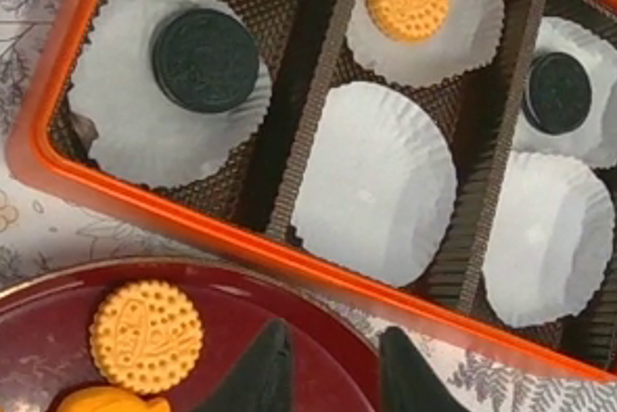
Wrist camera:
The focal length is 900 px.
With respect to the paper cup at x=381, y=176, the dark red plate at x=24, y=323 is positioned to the left in the frame.
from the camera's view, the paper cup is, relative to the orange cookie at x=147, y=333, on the right.
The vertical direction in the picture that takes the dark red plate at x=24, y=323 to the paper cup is up.
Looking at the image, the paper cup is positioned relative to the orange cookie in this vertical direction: up.
